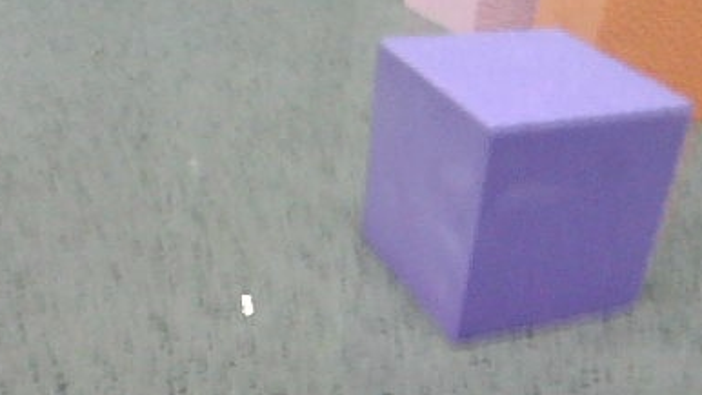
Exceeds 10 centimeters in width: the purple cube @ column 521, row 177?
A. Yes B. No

B

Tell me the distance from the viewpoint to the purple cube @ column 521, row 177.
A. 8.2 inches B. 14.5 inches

A

